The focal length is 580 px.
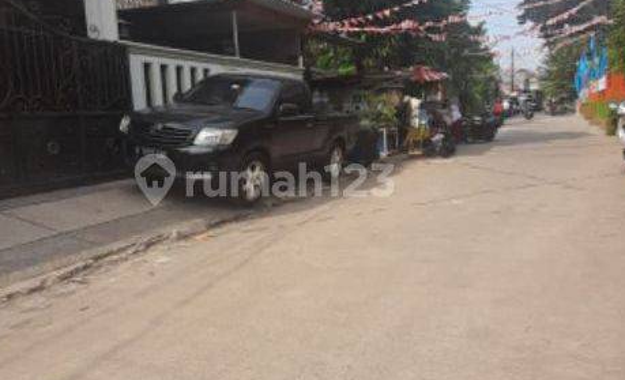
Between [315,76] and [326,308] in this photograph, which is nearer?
[326,308]

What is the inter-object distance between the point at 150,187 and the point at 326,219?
233 centimetres

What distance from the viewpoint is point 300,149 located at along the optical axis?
29.1 feet

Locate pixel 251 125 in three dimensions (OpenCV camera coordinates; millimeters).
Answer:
(-795, -825, 7411)

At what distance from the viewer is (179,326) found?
3676 millimetres

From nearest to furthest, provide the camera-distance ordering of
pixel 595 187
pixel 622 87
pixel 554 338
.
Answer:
pixel 554 338 → pixel 595 187 → pixel 622 87

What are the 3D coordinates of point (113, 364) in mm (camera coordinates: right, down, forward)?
(-1092, 957, 3118)

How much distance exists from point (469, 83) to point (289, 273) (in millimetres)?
43397

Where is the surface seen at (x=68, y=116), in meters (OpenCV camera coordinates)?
(-3.31, -1.00, 7.61)

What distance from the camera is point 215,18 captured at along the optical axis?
43.7 ft

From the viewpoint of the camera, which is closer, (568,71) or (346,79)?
(346,79)

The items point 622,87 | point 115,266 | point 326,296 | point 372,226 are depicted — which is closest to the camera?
point 326,296

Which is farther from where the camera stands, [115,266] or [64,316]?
[115,266]

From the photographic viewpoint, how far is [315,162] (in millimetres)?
9468

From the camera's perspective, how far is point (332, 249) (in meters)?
5.55

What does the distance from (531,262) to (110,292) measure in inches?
136

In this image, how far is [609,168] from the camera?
11279 mm

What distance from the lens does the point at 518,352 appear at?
322 centimetres

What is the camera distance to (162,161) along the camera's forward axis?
6894mm

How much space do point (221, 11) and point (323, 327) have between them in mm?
10368

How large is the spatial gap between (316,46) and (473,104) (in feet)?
78.3

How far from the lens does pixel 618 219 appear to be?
21.8 feet

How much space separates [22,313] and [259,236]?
273 centimetres
